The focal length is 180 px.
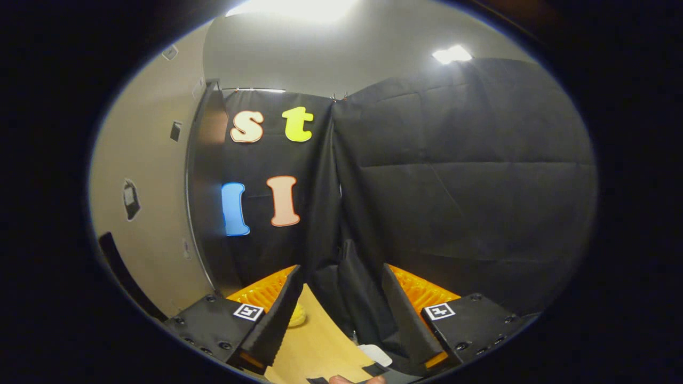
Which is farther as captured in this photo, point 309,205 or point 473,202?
point 309,205

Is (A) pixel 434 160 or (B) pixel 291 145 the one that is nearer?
(A) pixel 434 160

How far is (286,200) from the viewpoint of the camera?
84.5cm

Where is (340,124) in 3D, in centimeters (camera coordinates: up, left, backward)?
(45.3, 1.2, -88.6)

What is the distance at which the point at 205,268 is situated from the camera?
0.812 feet

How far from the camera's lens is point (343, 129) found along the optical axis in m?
0.861

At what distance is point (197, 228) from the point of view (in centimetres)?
24.9

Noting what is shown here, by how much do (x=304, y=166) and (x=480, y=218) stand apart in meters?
0.844

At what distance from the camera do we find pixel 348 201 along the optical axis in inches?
33.15

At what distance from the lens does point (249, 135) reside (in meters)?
0.724

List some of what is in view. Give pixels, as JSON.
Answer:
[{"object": "dark handle", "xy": [125, 277]}]

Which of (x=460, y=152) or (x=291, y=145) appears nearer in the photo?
(x=460, y=152)

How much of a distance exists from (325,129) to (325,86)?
49.5 centimetres

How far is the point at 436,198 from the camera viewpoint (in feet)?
1.696

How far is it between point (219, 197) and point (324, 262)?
683 millimetres

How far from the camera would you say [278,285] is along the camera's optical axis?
10.8 centimetres

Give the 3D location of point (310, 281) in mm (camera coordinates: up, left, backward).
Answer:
(-598, 195, -933)

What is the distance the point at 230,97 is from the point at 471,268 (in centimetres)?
137.7
